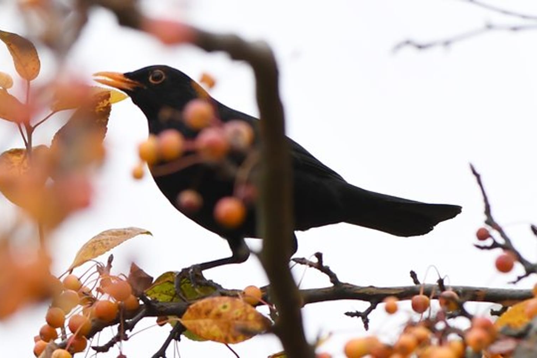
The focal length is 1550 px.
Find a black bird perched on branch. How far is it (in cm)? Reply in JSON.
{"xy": [217, 180], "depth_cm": 89.9}
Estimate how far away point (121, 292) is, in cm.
68.8
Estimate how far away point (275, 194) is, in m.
0.50
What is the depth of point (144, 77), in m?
0.95
